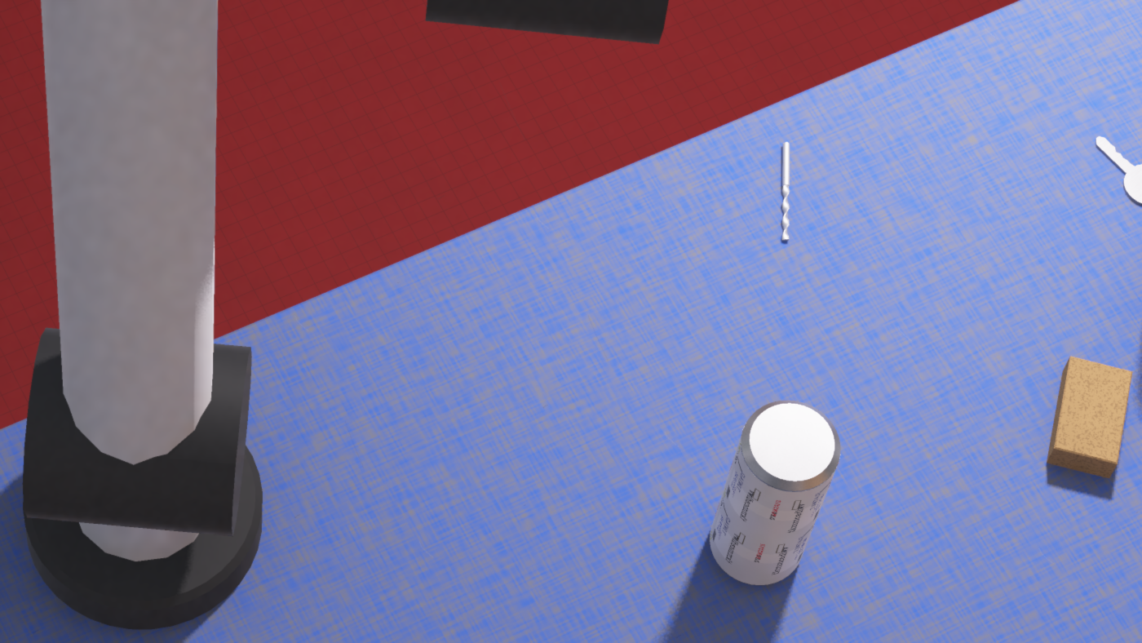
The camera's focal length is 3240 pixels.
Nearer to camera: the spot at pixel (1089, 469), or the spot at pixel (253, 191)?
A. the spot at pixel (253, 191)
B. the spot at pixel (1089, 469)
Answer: B.
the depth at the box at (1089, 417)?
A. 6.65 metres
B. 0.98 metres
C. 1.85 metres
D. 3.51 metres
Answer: C.
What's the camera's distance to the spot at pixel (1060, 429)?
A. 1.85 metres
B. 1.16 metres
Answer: A.
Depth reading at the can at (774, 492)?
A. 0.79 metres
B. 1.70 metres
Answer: B.
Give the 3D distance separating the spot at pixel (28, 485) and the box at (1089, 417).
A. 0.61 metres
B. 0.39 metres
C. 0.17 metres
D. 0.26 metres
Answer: A.
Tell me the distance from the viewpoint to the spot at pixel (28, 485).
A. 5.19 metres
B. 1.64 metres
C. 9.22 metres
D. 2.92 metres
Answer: B.
